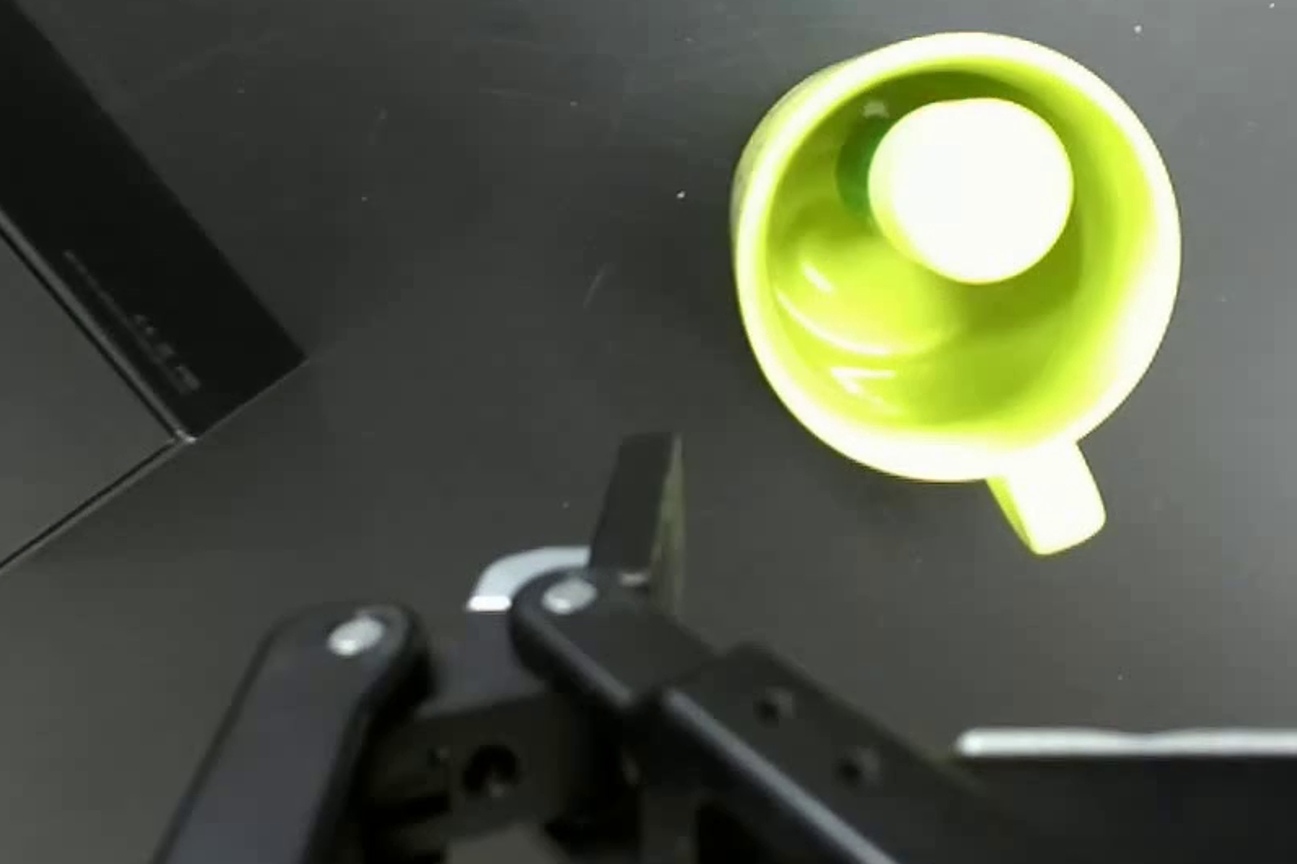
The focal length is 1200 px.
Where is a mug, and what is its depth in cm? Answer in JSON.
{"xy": [949, 379], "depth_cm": 29.4}
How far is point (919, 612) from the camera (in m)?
0.349
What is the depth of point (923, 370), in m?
0.306
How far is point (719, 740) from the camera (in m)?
0.087
